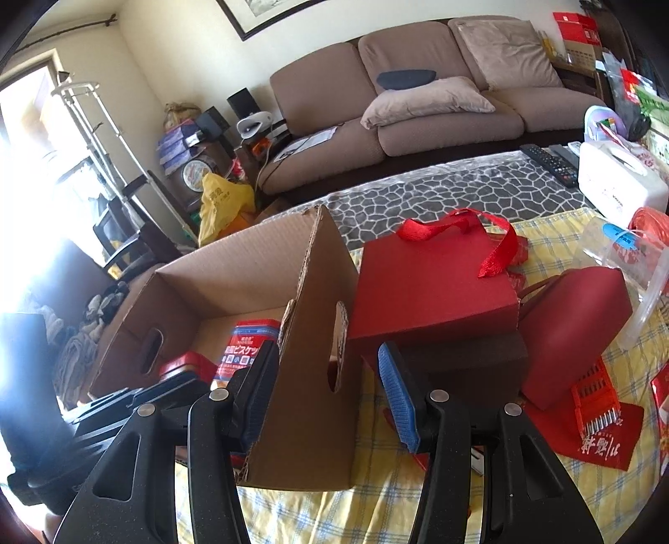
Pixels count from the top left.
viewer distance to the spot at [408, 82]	82.1 cm
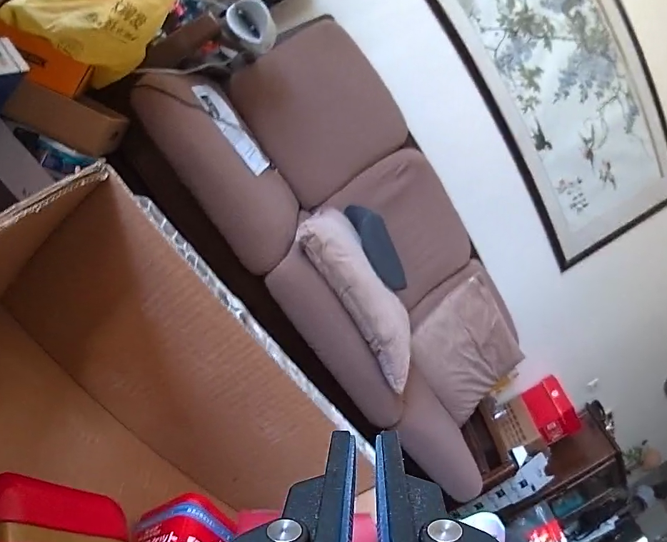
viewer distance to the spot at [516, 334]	209.7 cm
